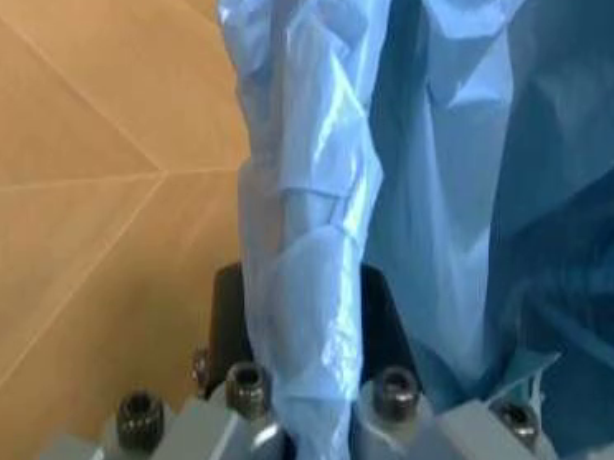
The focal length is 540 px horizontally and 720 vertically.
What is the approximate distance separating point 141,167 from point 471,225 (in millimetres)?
395

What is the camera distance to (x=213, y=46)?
0.568m

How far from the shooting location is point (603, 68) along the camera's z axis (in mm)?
177

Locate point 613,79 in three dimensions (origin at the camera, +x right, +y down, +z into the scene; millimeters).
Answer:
(94, -35, 178)

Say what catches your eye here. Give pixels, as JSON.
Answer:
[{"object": "crinkled light blue liner", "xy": [515, 101]}]

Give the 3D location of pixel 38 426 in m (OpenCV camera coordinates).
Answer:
(-0.214, 0.117, 0.398)

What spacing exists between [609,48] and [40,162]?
465 millimetres

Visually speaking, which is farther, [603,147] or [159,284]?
[159,284]

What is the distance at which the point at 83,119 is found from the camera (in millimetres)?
511

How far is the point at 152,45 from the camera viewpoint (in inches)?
22.01

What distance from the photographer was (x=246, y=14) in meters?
0.096

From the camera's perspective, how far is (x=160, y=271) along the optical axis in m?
0.466

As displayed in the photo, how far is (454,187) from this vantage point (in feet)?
0.527

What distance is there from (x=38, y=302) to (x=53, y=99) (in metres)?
0.167

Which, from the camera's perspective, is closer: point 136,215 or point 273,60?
point 273,60

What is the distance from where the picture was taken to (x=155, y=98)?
534 millimetres

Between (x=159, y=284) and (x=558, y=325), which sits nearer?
(x=558, y=325)

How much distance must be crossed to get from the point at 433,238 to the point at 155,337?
330 millimetres
